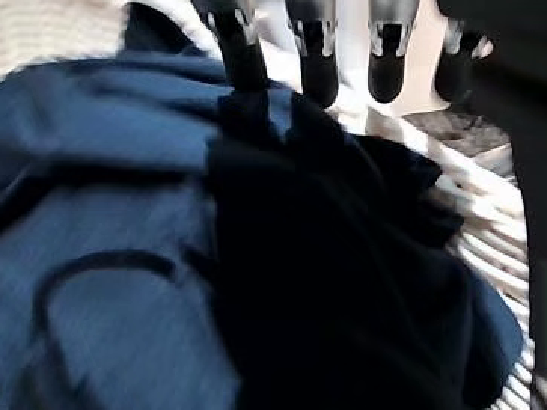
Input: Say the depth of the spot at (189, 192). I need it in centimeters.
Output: 15.1 cm
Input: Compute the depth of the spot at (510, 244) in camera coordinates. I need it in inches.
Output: 6.3 in
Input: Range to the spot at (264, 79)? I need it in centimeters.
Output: 15.8 cm
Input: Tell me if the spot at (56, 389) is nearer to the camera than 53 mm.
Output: No
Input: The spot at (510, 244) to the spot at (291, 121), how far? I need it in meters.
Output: 0.089 m
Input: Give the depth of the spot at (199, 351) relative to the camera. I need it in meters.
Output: 0.118 m
